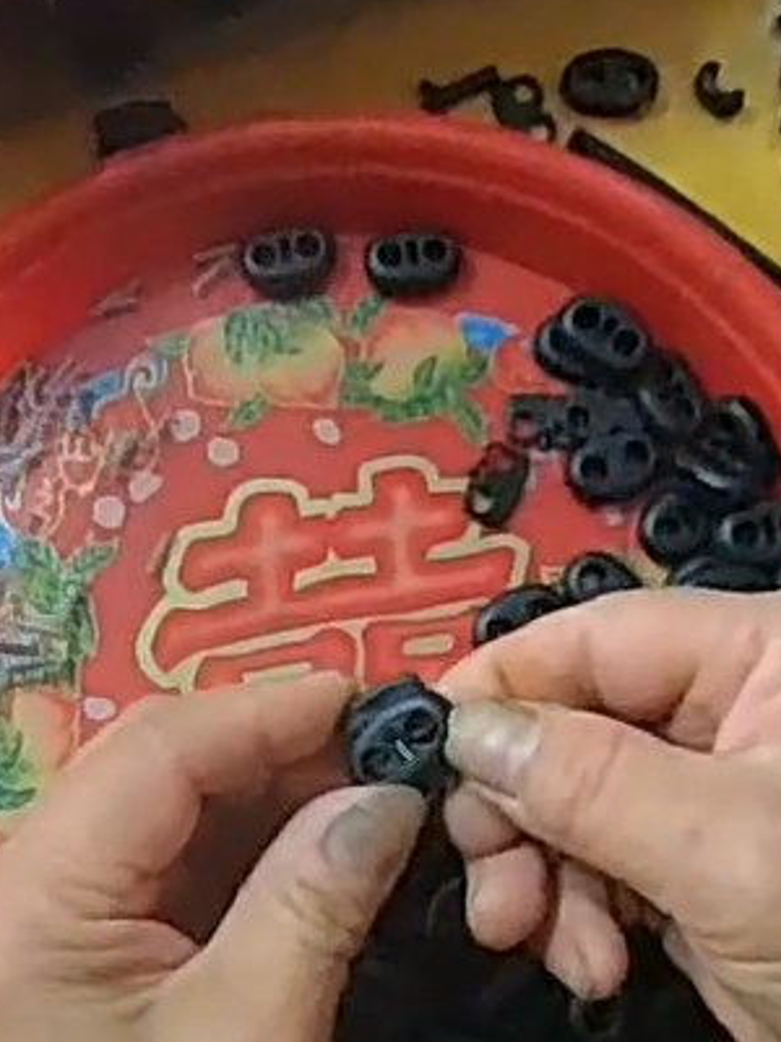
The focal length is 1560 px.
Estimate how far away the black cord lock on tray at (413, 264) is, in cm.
35.4
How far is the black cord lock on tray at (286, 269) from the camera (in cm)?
35.5
